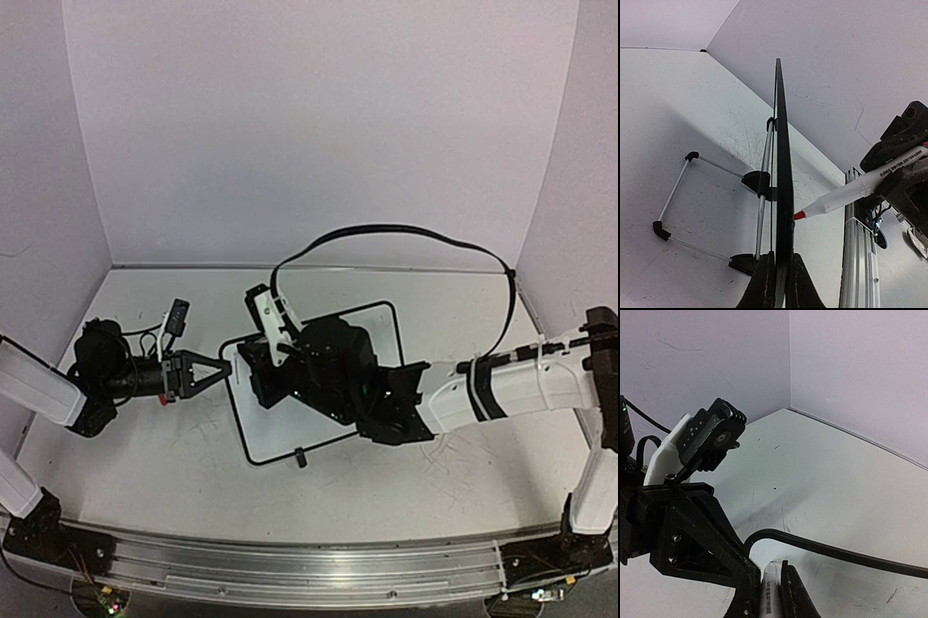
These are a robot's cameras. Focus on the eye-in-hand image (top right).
Prompt: From the tips of the fingers, how far forward along the approach axis is the white marker at (x=855, y=189)?
Response: 13 mm

Prompt: what's the in-plane offset to the whiteboard at (x=783, y=147) from the tool tip's line
Response: 0 mm left, then 46 mm up

Prompt: Q: lateral offset of the white marker at (x=855, y=189) from the end effector's fingertips.
Response: 32 mm right

Prompt: From this vantage point, how far off is the whiteboard at (x=783, y=147)?
Response: 96 mm

Prompt: Measure how far the white marker at (x=855, y=189) sits above or below the gripper's centerline in the wrist view.
Response: 32 mm up

